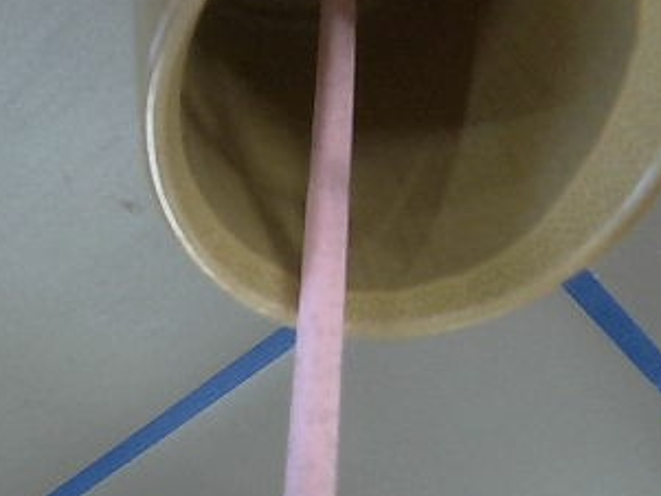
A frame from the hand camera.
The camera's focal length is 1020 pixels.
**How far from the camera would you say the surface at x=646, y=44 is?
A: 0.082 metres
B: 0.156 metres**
B

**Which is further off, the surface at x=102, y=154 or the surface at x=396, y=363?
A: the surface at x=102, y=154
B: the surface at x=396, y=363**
B

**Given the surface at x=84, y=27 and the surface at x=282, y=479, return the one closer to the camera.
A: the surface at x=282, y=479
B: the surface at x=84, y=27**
B

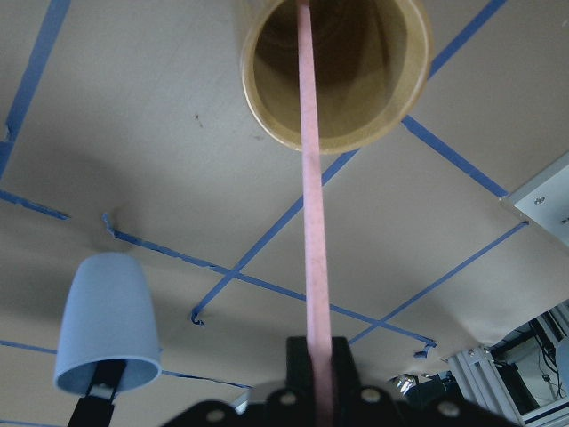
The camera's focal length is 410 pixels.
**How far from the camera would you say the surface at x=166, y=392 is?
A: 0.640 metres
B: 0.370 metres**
A

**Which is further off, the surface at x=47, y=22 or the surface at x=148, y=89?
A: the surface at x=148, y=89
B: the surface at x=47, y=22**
A

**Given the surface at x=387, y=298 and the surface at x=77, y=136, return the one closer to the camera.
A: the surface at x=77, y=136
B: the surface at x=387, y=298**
A

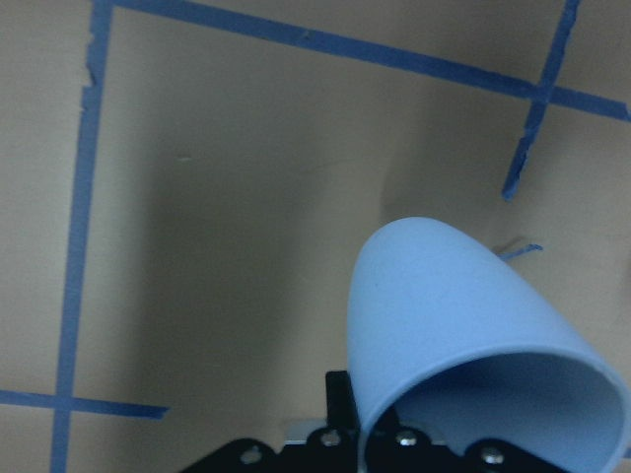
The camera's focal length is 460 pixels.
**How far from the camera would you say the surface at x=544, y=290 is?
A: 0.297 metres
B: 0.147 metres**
A

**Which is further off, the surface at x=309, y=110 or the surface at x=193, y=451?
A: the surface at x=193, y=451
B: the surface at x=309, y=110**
A

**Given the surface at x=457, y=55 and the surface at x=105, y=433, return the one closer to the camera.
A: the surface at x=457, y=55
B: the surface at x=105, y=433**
A

